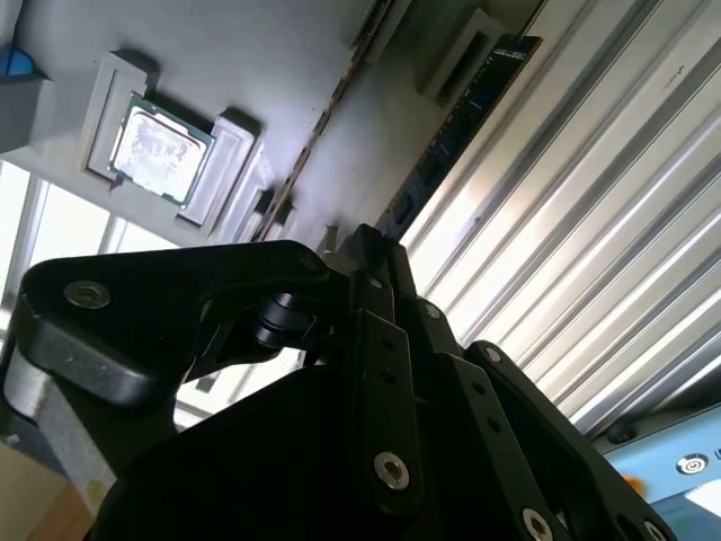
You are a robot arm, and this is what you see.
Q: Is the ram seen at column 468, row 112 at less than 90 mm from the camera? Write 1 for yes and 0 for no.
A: 0
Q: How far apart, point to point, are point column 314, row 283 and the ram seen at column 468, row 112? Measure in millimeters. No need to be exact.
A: Roughly 74 mm.
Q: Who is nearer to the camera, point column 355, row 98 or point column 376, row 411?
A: Point column 376, row 411.
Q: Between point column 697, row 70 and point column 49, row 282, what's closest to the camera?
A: Point column 49, row 282.
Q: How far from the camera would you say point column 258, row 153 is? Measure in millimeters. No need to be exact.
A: Roughly 199 mm.
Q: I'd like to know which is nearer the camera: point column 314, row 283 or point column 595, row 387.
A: Point column 314, row 283.
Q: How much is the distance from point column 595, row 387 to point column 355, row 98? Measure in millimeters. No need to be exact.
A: Roughly 226 mm.
